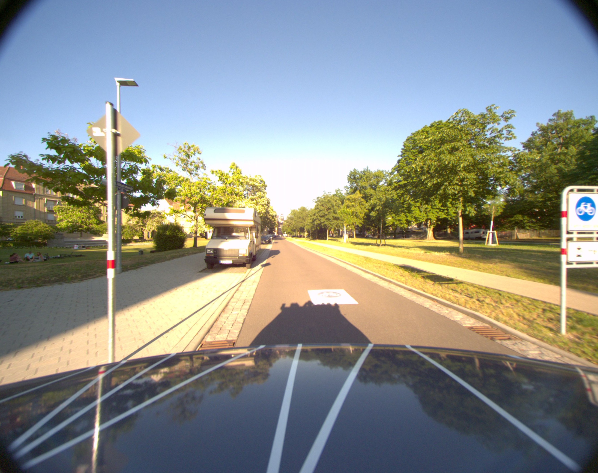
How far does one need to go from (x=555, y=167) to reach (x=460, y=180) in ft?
161

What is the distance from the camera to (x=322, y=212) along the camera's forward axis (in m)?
38.0

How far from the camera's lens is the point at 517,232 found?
148 ft

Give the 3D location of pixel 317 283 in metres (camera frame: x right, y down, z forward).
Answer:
(0.66, 1.68, 8.02)

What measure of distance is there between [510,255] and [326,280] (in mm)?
15902

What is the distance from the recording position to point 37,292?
5576 mm

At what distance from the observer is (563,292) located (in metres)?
5.81

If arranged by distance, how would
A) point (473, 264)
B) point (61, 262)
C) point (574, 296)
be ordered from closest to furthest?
1. point (574, 296)
2. point (473, 264)
3. point (61, 262)

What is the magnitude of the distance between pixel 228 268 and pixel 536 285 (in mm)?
11491

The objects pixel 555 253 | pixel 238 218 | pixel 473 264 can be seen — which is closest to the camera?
pixel 238 218

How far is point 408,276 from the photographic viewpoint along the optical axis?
8.66 metres

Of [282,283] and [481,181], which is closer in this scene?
[282,283]

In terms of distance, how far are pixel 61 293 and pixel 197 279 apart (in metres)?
3.39

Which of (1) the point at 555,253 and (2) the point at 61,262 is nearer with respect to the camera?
(1) the point at 555,253

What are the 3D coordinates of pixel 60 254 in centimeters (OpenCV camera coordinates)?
(-2830, 185, 2475)

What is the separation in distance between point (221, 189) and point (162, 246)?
7765mm

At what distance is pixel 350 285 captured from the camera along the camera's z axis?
7.78 meters

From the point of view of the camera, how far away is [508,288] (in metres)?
6.62

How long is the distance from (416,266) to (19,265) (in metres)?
28.4

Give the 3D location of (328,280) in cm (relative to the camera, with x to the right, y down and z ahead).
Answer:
(116, 169, 844)

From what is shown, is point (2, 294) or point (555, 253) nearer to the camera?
point (2, 294)

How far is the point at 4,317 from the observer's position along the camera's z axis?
13.3 ft

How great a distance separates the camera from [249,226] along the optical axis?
9.51m
